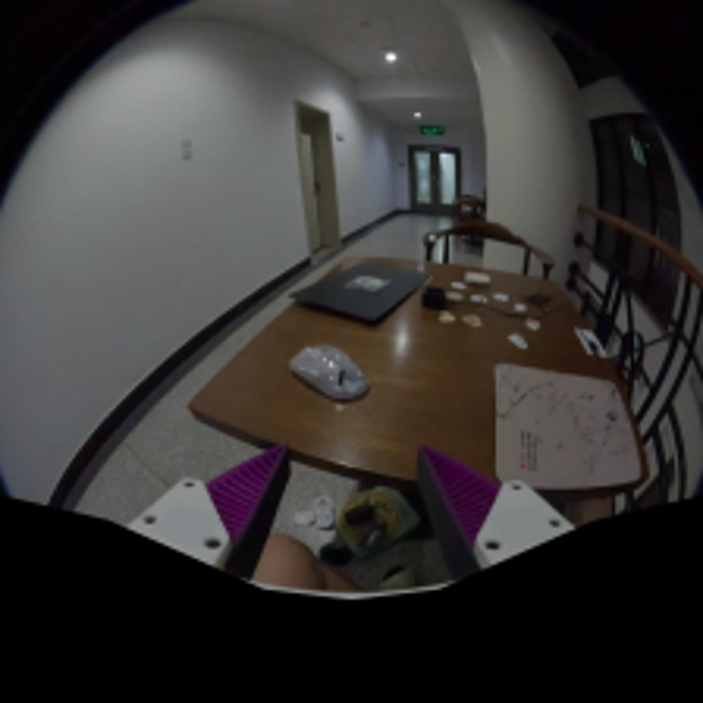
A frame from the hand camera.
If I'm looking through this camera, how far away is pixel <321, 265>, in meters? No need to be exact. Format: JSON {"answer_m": 3.44}
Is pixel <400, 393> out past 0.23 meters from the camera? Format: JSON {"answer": true}
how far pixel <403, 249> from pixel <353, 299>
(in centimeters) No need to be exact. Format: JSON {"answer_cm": 367}
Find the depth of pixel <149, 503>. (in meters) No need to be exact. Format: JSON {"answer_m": 0.89}
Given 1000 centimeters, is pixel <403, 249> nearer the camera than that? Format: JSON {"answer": true}
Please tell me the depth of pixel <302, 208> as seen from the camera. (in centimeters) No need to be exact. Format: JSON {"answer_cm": 289}
